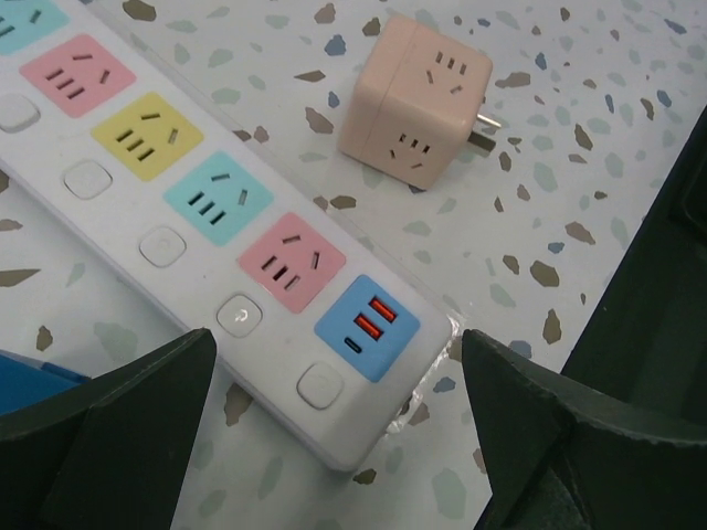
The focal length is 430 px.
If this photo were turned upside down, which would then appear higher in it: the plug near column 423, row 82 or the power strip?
the power strip
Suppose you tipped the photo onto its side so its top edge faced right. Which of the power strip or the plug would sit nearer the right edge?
the plug
